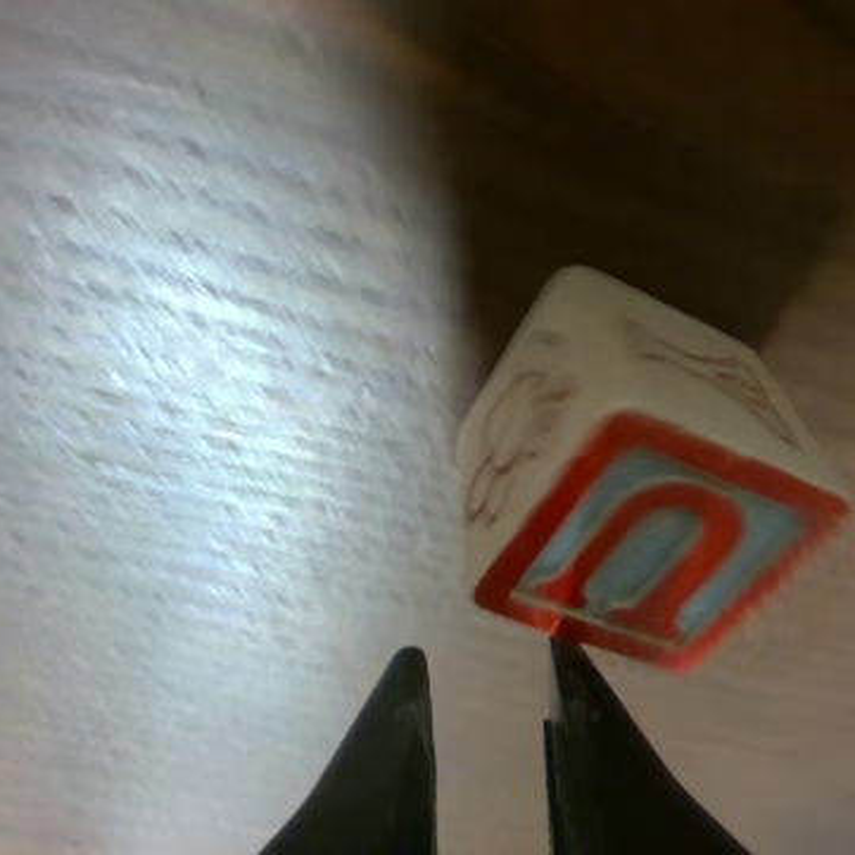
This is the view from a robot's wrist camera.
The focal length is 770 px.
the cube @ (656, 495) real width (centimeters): 4
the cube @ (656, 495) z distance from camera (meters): 0.07
